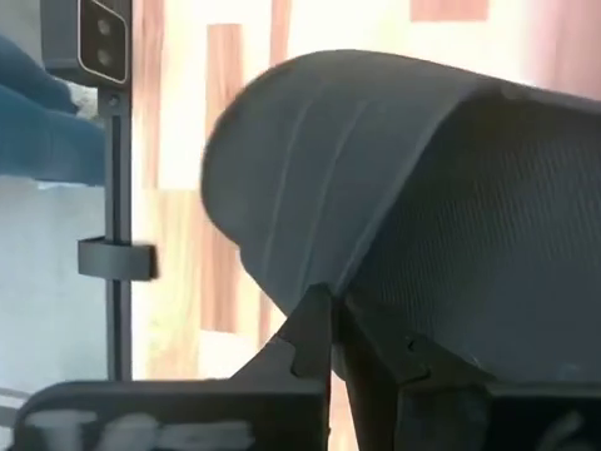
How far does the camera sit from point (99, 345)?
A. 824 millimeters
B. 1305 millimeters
B
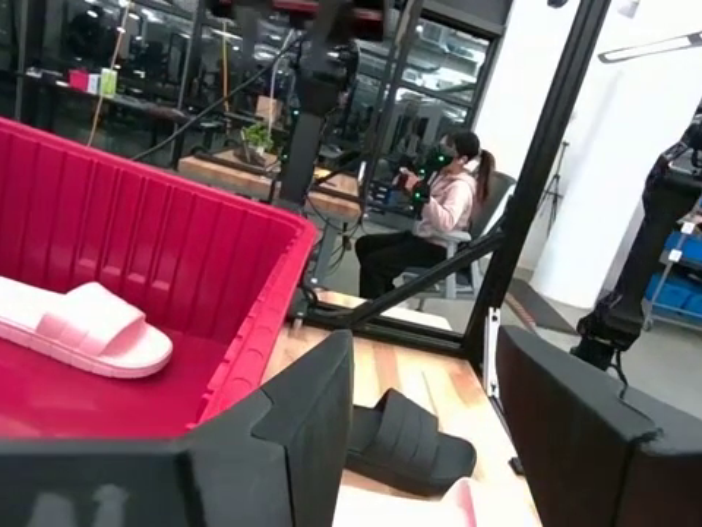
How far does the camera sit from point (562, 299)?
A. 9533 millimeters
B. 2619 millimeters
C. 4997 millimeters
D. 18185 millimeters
C
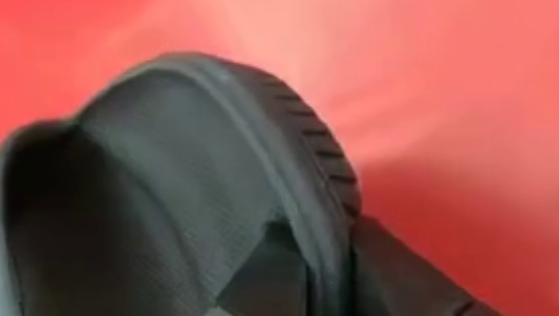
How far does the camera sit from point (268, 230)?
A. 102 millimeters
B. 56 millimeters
A
